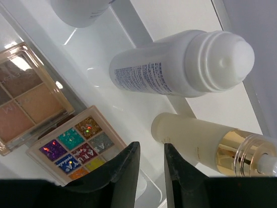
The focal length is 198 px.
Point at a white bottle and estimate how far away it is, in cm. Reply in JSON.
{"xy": [181, 63], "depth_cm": 11.2}
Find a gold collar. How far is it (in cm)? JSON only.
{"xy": [227, 151], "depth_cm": 15.6}
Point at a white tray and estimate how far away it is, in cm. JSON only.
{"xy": [143, 33], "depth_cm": 19.4}
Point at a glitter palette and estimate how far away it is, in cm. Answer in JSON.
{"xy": [78, 149], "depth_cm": 18.1}
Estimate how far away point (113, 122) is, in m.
0.23
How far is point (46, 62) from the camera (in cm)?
16.6
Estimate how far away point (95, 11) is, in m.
0.15
